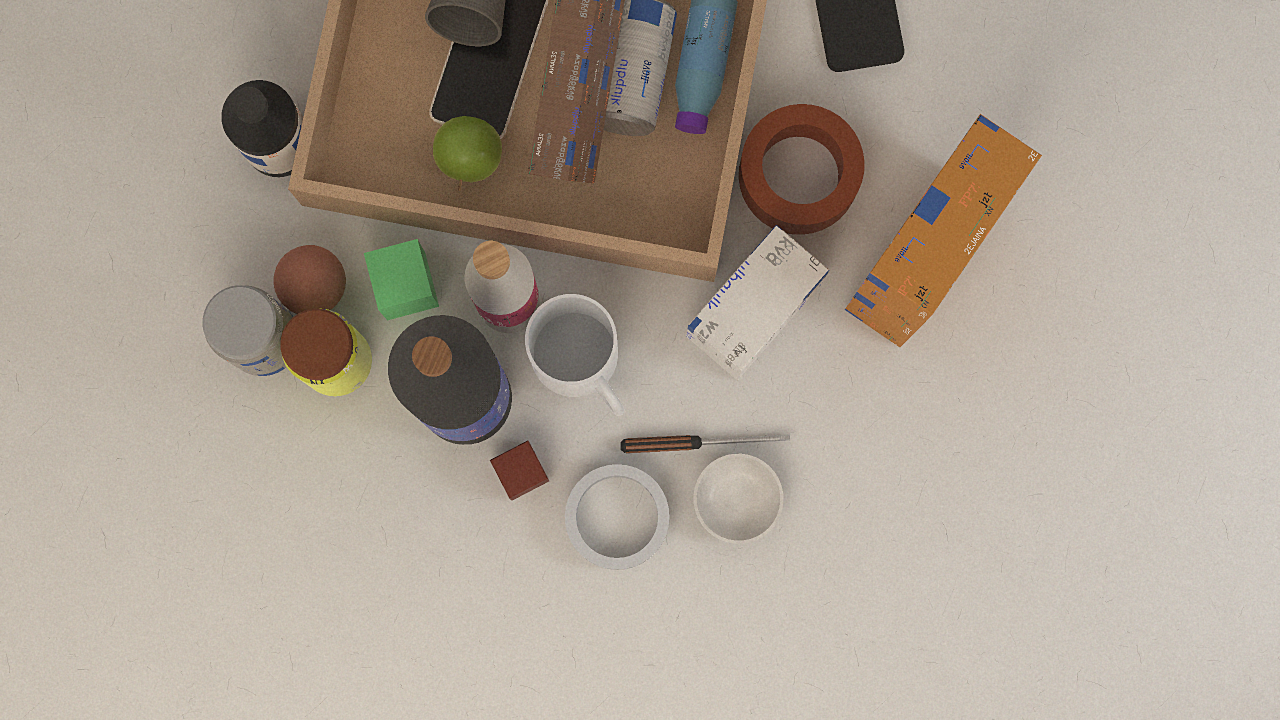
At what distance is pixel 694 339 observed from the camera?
182.9cm

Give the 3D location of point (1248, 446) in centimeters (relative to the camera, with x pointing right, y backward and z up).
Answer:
(57.2, -184.3, -8.1)

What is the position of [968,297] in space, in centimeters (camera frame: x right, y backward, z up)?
(31.2, -186.0, 5.9)

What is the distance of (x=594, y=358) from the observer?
1.848 m

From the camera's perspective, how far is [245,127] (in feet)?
5.747

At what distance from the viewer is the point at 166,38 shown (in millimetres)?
1891

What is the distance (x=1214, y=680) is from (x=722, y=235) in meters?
0.615

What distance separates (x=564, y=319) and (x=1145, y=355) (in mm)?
551

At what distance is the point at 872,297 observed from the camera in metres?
1.734

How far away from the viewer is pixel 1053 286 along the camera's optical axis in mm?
1862

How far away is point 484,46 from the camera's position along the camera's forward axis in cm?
187.9

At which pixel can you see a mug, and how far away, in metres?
(574, 348), 1.849 metres

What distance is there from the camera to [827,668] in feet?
5.957

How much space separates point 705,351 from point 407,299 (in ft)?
0.928

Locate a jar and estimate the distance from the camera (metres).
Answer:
(326,352), 1.728 metres

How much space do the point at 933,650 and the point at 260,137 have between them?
0.774 metres
